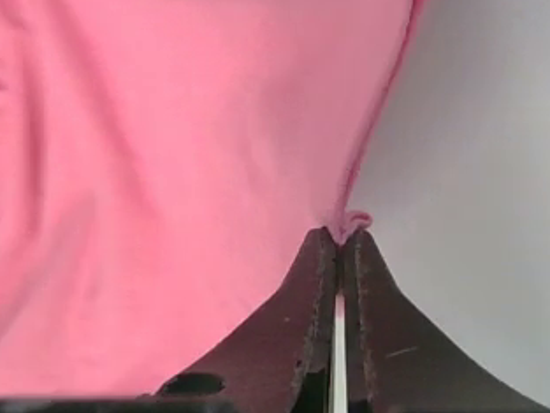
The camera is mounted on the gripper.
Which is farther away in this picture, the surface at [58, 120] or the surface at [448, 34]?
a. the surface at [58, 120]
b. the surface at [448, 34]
a. the surface at [58, 120]
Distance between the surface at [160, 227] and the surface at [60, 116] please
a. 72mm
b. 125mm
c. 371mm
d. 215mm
a. 72mm
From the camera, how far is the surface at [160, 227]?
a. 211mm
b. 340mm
b. 340mm
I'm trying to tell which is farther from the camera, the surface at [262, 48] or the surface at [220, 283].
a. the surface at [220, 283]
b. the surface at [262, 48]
a. the surface at [220, 283]
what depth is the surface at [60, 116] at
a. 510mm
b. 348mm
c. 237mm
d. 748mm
b. 348mm
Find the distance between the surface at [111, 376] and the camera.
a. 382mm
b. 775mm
a. 382mm
